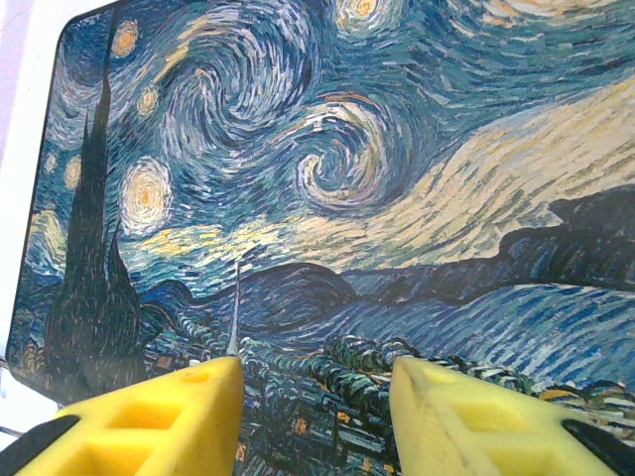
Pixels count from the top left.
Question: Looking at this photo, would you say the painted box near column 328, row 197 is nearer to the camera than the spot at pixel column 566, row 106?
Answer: Nope.

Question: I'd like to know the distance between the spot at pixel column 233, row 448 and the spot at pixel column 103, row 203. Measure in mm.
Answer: 114 mm

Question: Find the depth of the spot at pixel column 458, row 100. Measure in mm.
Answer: The depth is 92 mm.

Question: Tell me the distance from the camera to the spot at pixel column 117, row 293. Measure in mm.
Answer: 147 mm.

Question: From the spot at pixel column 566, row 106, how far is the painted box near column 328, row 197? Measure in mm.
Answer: My estimate is 58 mm.

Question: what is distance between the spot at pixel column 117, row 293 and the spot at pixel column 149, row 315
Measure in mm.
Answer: Around 20 mm, point to point.

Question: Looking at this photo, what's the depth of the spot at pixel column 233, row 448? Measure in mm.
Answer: It's 87 mm away.

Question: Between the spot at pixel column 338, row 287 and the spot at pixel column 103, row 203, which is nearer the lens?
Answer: It's the spot at pixel column 338, row 287.

